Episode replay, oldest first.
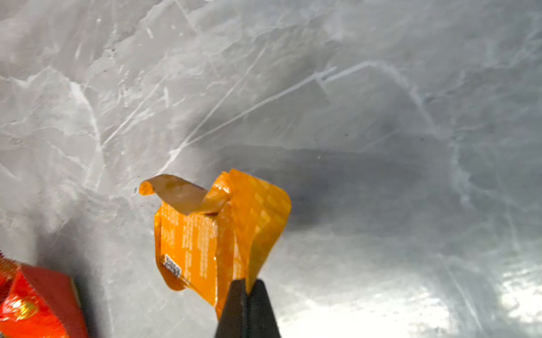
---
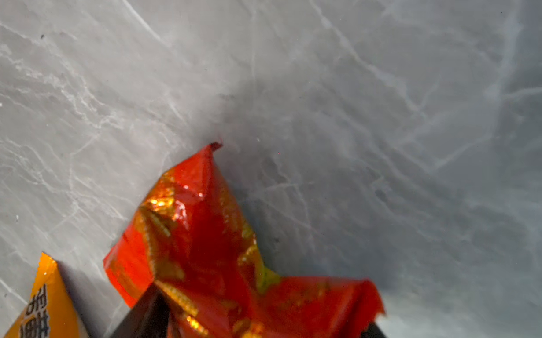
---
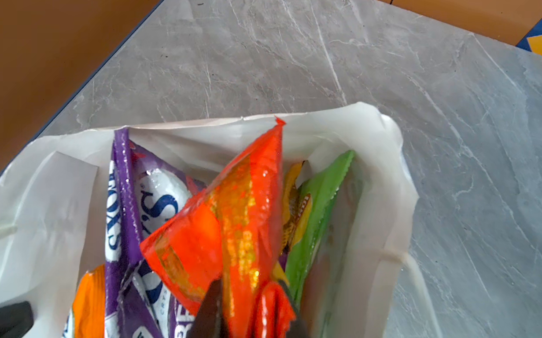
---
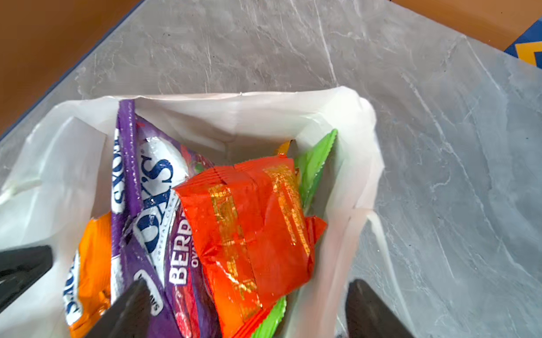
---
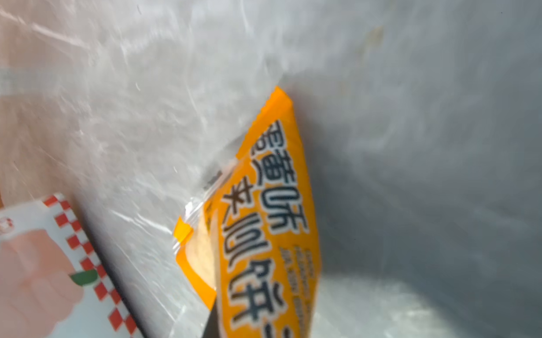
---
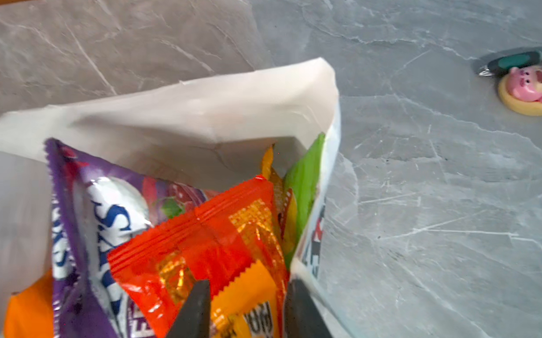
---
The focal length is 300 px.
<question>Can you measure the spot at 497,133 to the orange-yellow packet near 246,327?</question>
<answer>37.3 cm.</answer>
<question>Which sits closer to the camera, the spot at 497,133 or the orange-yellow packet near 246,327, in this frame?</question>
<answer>The orange-yellow packet near 246,327.</answer>
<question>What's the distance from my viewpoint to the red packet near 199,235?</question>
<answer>14.4 cm.</answer>
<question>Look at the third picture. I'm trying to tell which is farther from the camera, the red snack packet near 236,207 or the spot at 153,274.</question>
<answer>The spot at 153,274.</answer>
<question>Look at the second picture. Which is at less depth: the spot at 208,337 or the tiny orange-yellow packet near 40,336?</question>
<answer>The spot at 208,337.</answer>
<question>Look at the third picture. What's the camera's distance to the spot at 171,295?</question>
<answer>14.3 cm.</answer>
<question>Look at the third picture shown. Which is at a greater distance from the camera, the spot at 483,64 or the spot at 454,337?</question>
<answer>The spot at 483,64.</answer>
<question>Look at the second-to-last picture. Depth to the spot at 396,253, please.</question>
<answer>9.9 cm.</answer>
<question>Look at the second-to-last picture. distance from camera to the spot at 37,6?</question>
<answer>23.4 cm.</answer>
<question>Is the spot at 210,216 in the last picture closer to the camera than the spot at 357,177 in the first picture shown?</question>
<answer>No.</answer>
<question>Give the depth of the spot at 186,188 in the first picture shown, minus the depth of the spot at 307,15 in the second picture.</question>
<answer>3.7 cm.</answer>
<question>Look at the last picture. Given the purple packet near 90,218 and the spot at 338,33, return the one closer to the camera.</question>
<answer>The purple packet near 90,218.</answer>
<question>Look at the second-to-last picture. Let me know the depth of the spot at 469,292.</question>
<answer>9.0 cm.</answer>
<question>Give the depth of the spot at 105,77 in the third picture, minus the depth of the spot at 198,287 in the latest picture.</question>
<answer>38.5 cm.</answer>
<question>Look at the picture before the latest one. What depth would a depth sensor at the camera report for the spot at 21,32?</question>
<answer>27.5 cm.</answer>
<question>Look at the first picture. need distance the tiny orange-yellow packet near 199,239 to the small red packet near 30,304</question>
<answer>14.4 cm.</answer>
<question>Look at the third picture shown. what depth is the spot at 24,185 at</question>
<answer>13.0 cm.</answer>
